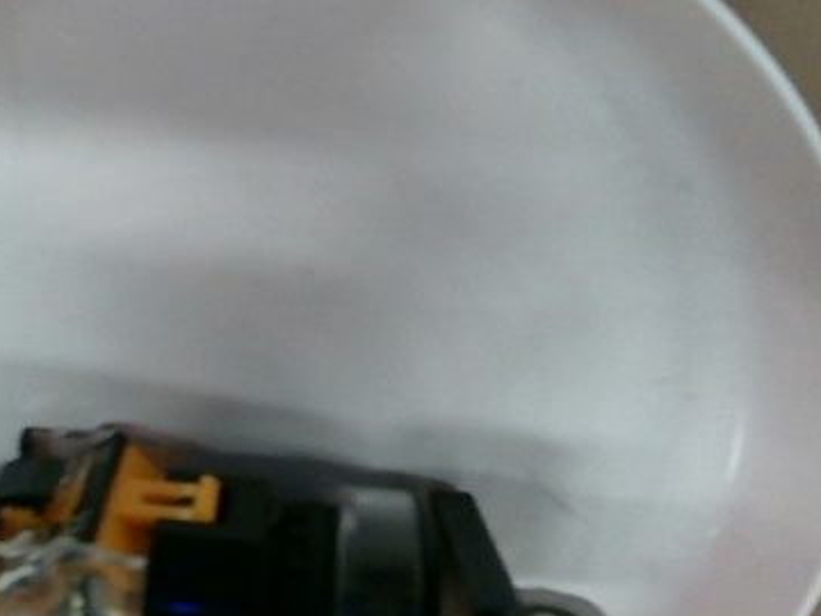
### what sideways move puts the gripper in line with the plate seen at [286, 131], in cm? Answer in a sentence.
The lateral move that lines the hand up with the plate seen at [286, 131] is 1.1 centimeters to the right.

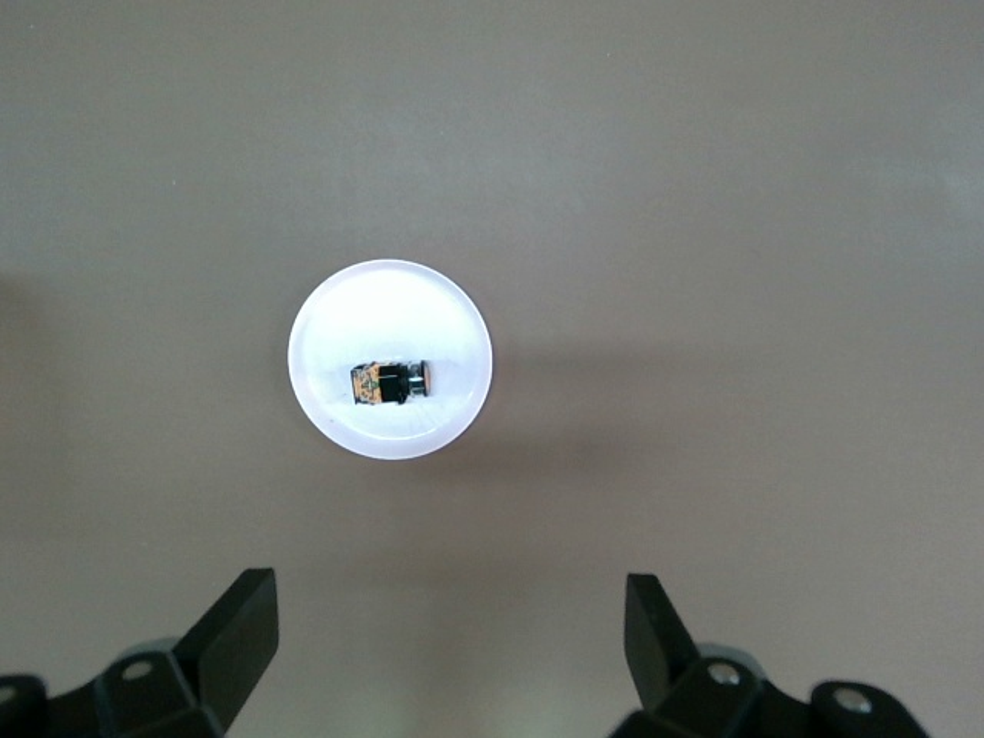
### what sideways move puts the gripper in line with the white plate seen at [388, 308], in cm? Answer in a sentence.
The lateral move that lines the hand up with the white plate seen at [388, 308] is 8.5 centimeters to the left.

